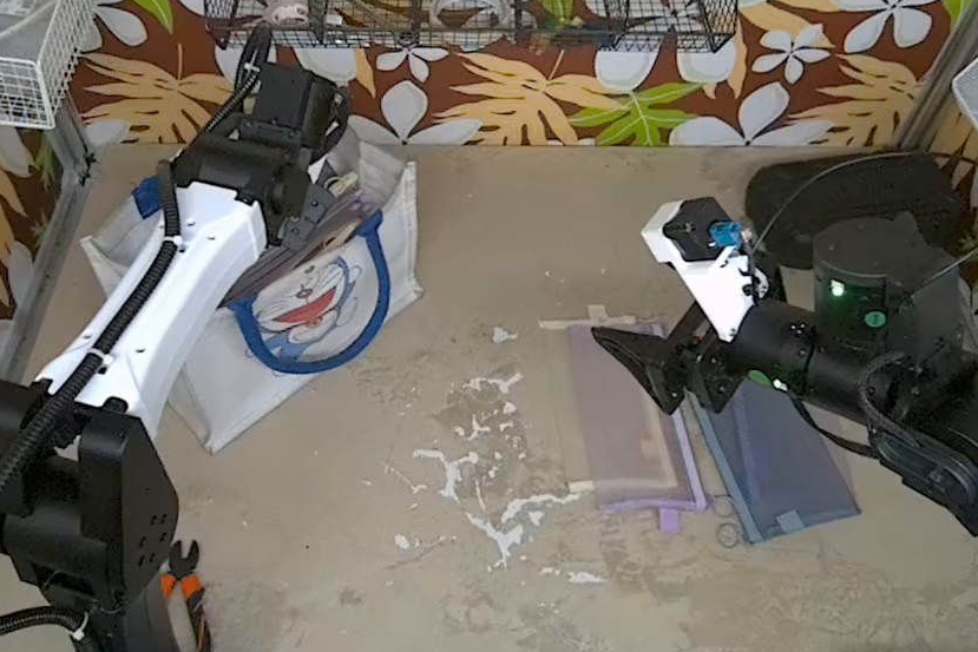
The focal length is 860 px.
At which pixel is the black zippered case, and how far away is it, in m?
(923, 195), 1.104 m
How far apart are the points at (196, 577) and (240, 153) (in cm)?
47.5
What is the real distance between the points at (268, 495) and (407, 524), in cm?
15.4
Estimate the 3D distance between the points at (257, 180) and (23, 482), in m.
0.24
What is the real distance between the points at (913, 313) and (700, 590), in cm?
51.3
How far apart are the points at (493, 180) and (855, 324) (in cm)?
77.5
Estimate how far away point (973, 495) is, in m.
0.45
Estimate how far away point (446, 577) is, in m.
0.87
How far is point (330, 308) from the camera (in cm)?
96.0
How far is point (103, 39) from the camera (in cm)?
111.8
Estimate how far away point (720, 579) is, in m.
0.87
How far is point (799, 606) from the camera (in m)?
0.85
